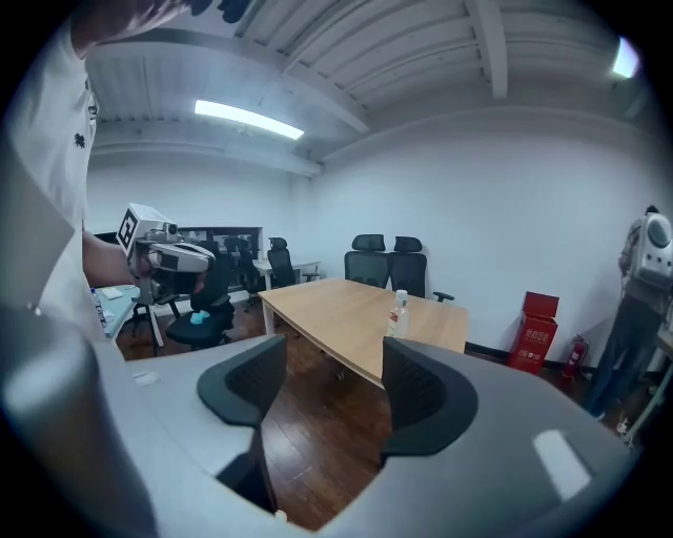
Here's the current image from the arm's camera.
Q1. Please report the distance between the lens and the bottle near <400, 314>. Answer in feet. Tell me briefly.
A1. 1.7 ft, roughly.

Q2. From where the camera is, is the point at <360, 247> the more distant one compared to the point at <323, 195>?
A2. no

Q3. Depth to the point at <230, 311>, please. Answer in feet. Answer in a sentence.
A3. It's 3.5 ft away.

